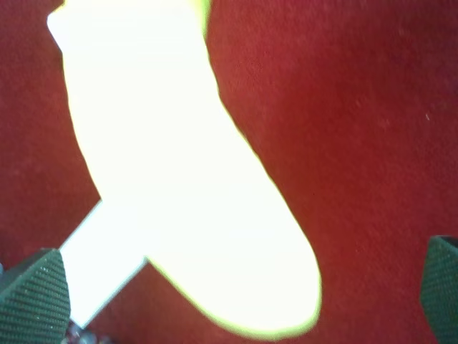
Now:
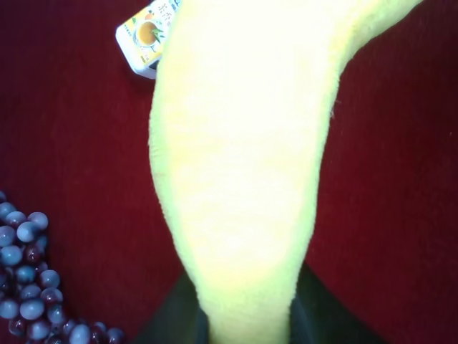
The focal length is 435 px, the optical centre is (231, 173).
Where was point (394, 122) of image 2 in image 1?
[311, 102]
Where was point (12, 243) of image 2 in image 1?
out of view
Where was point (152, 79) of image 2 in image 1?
hidden
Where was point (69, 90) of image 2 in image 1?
[8, 87]
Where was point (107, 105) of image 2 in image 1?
[46, 99]
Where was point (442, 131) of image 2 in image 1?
[352, 107]
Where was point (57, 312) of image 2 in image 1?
hidden
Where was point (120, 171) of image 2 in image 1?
[61, 162]
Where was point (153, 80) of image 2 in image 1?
hidden
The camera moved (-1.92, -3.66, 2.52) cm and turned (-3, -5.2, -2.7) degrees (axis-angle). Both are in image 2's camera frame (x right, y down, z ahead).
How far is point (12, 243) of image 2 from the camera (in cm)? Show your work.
Same point in image 1: out of view, so can't triangulate
Depth by eye: about 37.7 cm
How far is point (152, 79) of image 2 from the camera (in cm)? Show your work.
Same point in image 1: hidden, so can't triangulate
Depth by eye: about 37.7 cm
